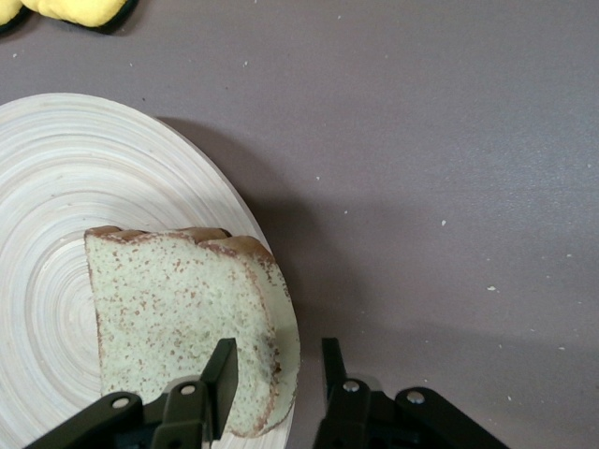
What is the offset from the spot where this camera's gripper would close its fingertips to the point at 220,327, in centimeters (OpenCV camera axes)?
(-2.9, -1.0, 1.3)

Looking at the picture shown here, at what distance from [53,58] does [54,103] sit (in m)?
0.084

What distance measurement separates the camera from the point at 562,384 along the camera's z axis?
0.190m

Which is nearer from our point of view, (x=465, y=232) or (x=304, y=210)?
(x=465, y=232)

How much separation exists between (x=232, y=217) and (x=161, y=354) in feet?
0.277

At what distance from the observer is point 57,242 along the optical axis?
9.79 inches

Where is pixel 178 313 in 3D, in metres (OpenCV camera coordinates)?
(-0.064, 0.046, 0.187)

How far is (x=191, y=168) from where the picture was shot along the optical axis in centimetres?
19.3

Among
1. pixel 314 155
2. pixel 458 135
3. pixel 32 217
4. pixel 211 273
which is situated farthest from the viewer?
pixel 32 217

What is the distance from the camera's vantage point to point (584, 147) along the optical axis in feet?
0.591

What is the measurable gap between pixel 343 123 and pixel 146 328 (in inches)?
6.31

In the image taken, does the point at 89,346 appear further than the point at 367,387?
Yes

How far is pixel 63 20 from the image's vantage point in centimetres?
24.1

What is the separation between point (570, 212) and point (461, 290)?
0.067 meters

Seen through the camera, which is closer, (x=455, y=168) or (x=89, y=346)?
(x=455, y=168)

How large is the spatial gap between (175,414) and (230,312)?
72 millimetres

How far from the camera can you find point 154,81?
24.0 centimetres

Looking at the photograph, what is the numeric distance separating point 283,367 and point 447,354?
3.84 inches

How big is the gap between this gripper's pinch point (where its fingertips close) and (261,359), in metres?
0.010

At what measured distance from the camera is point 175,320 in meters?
0.189

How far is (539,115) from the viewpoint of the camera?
0.184m

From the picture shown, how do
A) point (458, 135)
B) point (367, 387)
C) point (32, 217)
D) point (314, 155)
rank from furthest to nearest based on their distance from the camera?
point (32, 217) > point (314, 155) > point (458, 135) > point (367, 387)

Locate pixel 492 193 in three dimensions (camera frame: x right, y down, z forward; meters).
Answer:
(0.102, -0.018, 0.192)

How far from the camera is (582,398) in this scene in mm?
188

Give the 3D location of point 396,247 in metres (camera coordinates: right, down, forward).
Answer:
(0.054, 0.012, 0.207)

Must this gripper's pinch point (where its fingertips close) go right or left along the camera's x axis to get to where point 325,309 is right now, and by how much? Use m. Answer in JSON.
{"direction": "right", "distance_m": 0.025}

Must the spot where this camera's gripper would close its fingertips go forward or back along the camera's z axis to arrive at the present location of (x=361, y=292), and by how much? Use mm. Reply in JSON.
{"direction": "forward", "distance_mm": 50}
